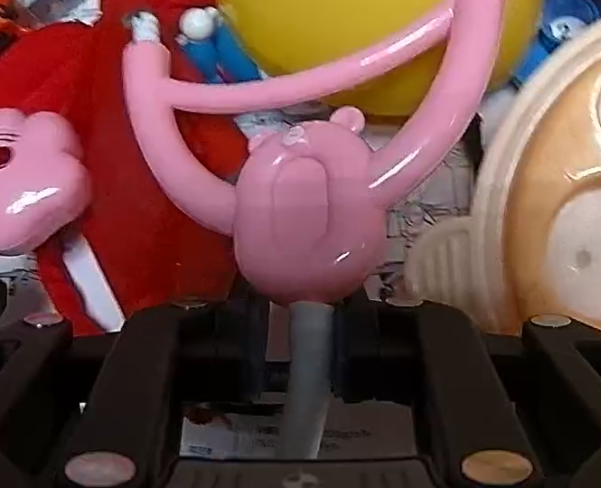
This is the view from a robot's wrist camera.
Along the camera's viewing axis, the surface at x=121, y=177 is 201 mm out.
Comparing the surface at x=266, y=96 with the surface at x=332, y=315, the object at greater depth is the surface at x=266, y=96.
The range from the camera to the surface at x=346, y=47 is 160 mm.
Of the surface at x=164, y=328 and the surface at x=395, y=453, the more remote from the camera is the surface at x=395, y=453.
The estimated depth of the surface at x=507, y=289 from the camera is 138 mm.
